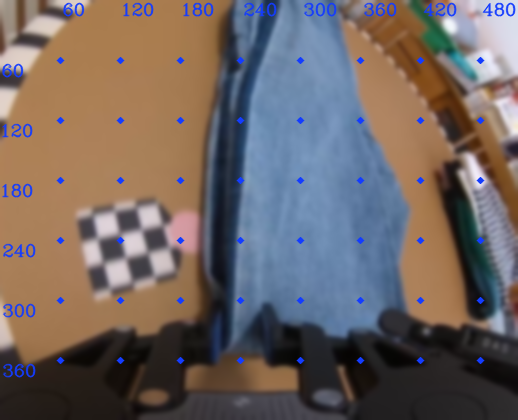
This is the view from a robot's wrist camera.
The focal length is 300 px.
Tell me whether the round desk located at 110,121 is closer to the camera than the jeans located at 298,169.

yes

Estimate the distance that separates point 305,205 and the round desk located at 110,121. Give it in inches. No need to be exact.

Best guess: 6 in.

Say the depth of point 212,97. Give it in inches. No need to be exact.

9 in from the camera.

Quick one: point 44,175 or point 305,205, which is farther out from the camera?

Point 305,205 is deeper.

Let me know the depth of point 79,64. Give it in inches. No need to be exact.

About 7 in from the camera.

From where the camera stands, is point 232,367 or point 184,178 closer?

It looks like point 232,367 is nearer.

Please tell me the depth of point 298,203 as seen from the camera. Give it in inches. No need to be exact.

I'd say 8 in.

